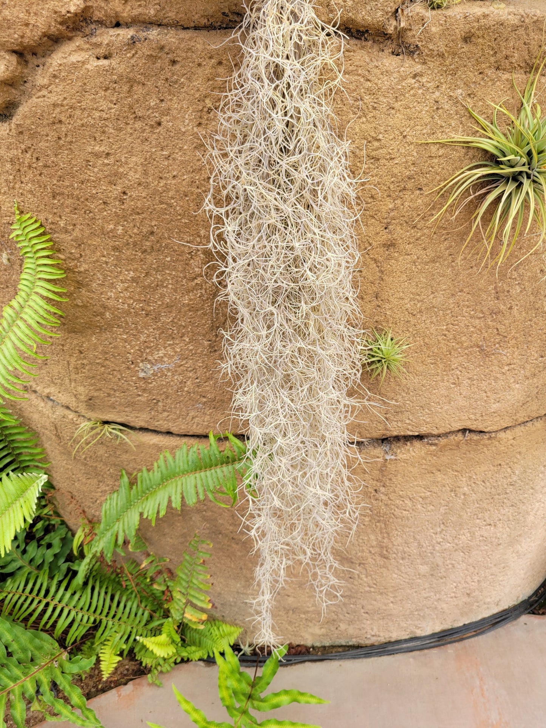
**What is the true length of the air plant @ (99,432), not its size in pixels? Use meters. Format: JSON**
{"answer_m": 0.087}

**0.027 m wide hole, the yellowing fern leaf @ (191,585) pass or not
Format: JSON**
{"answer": false}

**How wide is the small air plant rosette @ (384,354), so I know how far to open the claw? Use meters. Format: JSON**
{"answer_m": 0.074}

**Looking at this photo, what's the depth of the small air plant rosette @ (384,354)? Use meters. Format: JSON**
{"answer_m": 0.645}

